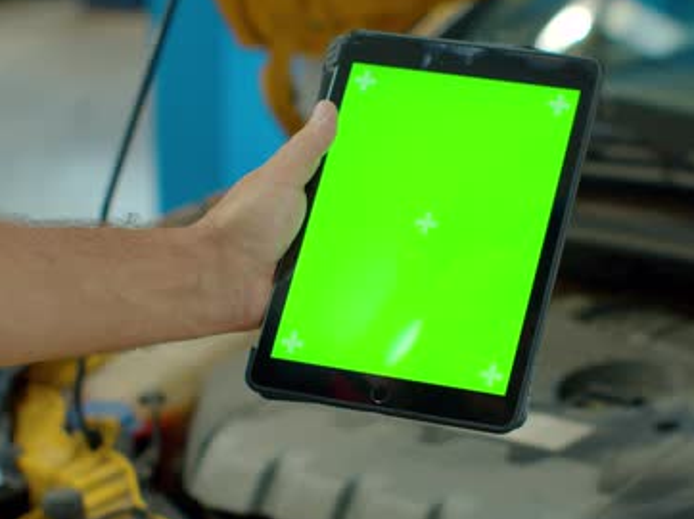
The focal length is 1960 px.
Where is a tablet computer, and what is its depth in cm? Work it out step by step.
Pixel: (428, 232)
Endpoints: (363, 408), (497, 48)
Apparent span = √((497 − 363)² + (408 − 48)²) = 384 px
Real span ≈ 25.2 cm
Depth = focal length × real span ÷ apparent span = 1960 × 25.2 ÷ 384 = 128.6 cm
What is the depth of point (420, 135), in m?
1.30
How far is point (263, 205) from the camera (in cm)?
123.5
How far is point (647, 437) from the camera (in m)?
1.50
